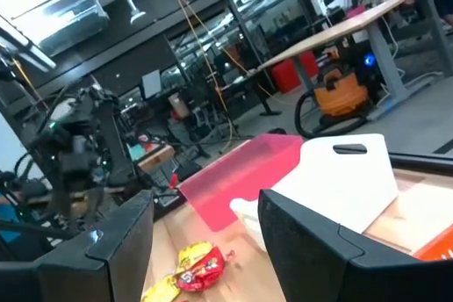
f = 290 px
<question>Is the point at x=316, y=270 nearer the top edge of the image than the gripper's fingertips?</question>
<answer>No.</answer>
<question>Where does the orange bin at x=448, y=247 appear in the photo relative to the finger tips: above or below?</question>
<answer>Below.</answer>
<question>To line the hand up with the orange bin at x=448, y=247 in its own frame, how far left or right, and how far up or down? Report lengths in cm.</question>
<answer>Right 19.1 cm, down 8.6 cm.</answer>
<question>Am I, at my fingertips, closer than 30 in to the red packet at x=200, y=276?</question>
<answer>Yes.</answer>
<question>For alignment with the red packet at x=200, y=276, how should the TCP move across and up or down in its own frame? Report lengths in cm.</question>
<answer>Right 0.9 cm, down 24.8 cm.</answer>
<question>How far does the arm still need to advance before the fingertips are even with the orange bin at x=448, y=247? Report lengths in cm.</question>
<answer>8.4 cm.</answer>
